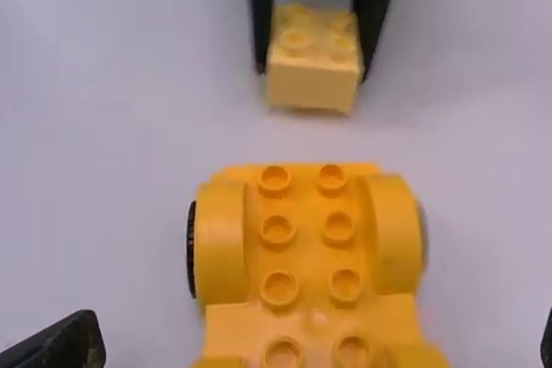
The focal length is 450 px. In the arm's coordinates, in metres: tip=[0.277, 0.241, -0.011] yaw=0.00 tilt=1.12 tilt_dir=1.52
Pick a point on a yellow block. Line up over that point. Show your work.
Yellow block: pixel (308, 300)
Spot straight below the gripper: (320, 349)
Gap right in the picture ≈ -0.003 m
Gap up in the picture ≈ 0.011 m
Picture right, in the arm's axes = (cos(yaw), sin(yaw)) = (cos(0.00), sin(0.00)) = (1.000, 0.000)
Picture up, in the arm's axes = (-sin(yaw), cos(yaw)) = (0.000, 1.000)
Move = gap right × picture right + gap up × picture up = -0.003 × (1.000, 0.000) + 0.011 × (0.000, 1.000) = (-0.003, 0.011) m
New position = tip + move = (0.277, 0.241) + (-0.003, 0.011) = (0.274, 0.252) m
Distance to move = √((-0.003)² + 0.011²) = 0.011 m
Lined up before moving (within 0.02 m)? 0.011 < 0.02, so yes
